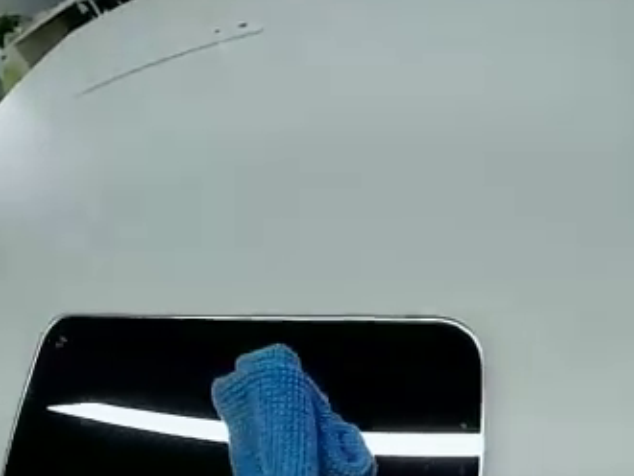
Relative to the camera, the surface at (314, 175) sits at a depth of 0.227 meters.
In this photo, of the surface at (141, 238) and the surface at (141, 102), the one closer to the camera is the surface at (141, 238).
A string stretched from the surface at (218, 137) to the surface at (141, 102) would measure 0.157 meters.
Comparing the surface at (333, 135) and the surface at (200, 308), the more distant object is the surface at (333, 135).
The vector from the surface at (2, 313) to the surface at (333, 135) has a length of 0.266 meters.
The image puts the surface at (2, 313) at a depth of 0.229 meters.
The surface at (218, 137) has a depth from the camera of 0.281 meters.
